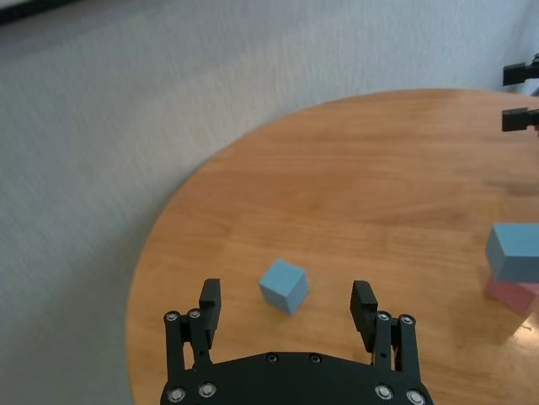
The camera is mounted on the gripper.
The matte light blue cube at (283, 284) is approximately 0.041 meters in width.
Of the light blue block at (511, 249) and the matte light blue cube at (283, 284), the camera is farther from the matte light blue cube.
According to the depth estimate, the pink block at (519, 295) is 0.240 meters from the camera.
